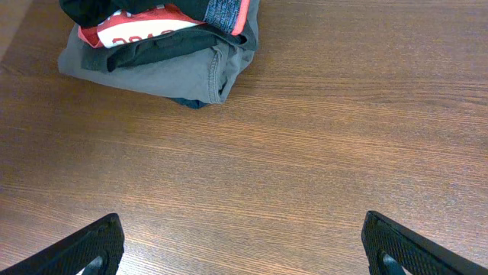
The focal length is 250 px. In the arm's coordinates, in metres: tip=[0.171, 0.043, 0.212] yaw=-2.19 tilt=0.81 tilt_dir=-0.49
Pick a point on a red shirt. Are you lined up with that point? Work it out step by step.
Red shirt: at (141, 33)
Going straight down, the gripper lands at: (267, 226)
Error right in the picture ≈ -0.143 m
Error up in the picture ≈ 0.218 m
Picture right, in the arm's axes = (cos(yaw), sin(yaw)) = (cos(-2.19), sin(-2.19)) = (-0.580, -0.814)
Picture up, in the arm's axes = (-sin(yaw), cos(yaw)) = (0.814, -0.580)
Move = error right × picture right + error up × picture up = -0.143 × (-0.580, -0.814) + 0.218 × (0.814, -0.580) = (0.260, -0.010) m
New position = tip + move = (0.171, 0.043) + (0.260, -0.010) = (0.431, 0.033) m
Distance to move = √(0.260² + (-0.010)²) = 0.260 m
Lined up (within 0.02 m)? 0.260 ≥ 0.02, so no
